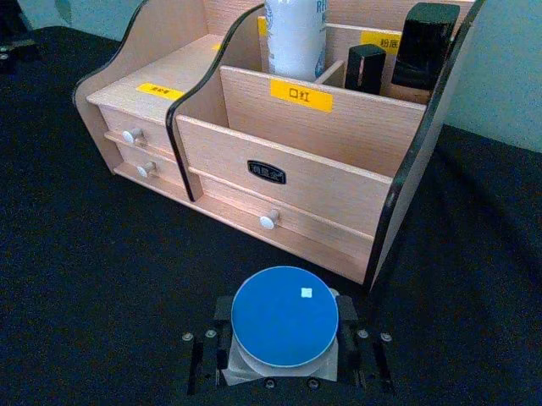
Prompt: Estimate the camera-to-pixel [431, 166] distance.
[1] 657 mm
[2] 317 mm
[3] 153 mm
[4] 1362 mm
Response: [2]

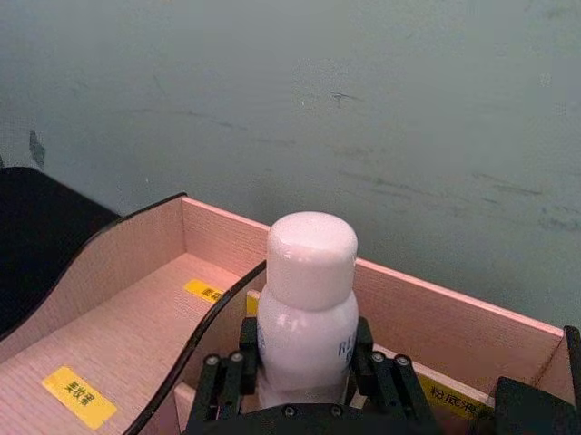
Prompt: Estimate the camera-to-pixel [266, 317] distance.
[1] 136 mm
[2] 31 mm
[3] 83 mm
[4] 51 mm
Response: [1]

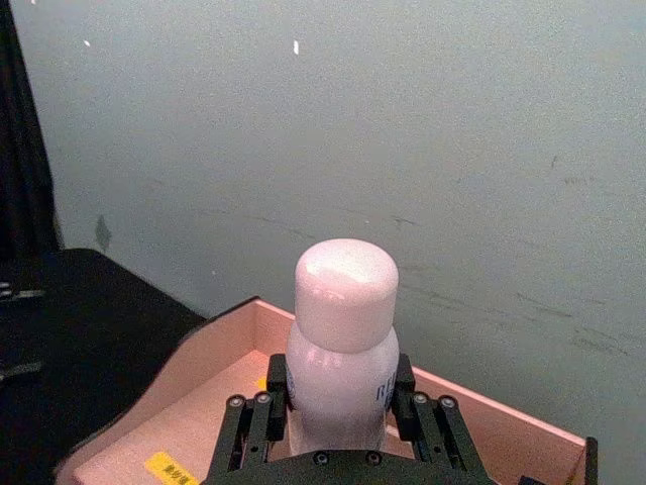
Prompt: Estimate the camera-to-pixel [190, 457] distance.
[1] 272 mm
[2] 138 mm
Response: [1]

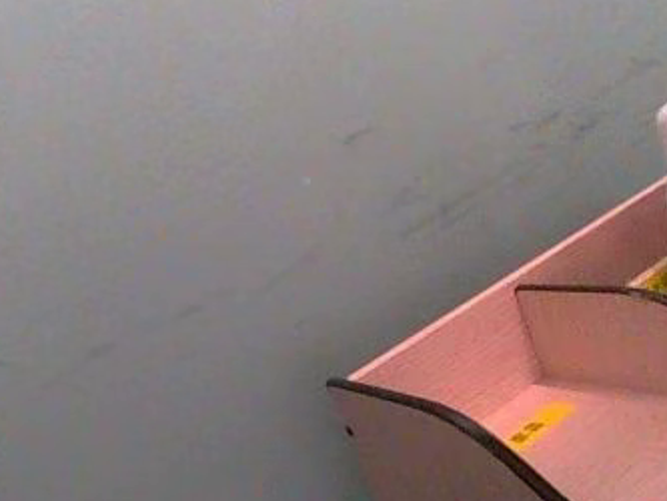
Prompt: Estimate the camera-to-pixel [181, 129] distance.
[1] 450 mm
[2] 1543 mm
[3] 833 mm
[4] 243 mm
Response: [1]

